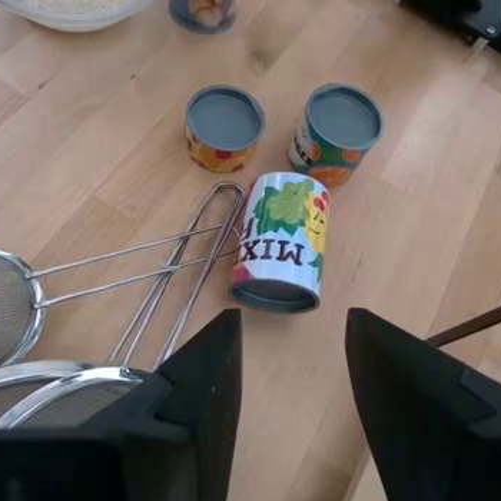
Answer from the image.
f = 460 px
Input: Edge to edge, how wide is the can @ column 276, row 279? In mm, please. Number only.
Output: 57
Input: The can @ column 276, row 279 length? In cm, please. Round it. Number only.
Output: 10
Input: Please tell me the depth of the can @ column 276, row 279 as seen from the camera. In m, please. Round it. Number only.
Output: 0.29
